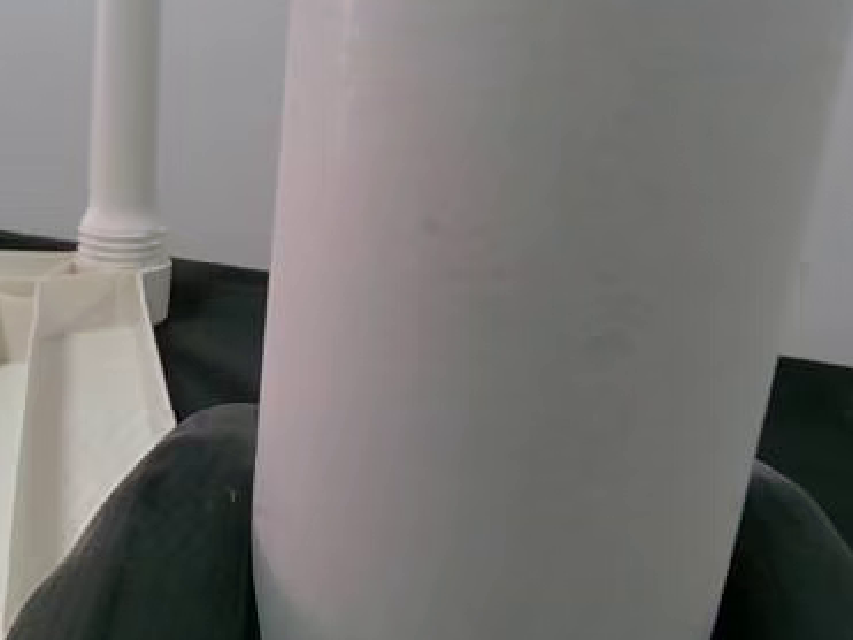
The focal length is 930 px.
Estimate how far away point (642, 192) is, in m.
0.052
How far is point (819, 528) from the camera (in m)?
0.068
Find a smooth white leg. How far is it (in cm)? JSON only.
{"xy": [571, 28], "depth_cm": 5.1}
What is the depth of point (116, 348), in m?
0.445
